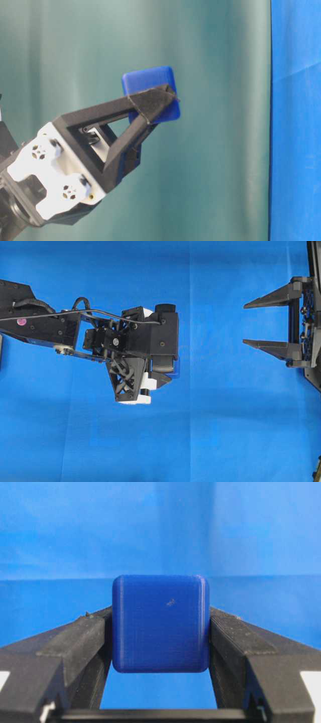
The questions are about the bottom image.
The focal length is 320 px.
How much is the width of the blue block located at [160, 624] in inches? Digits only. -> 1.6
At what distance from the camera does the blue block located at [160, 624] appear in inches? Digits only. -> 5.3
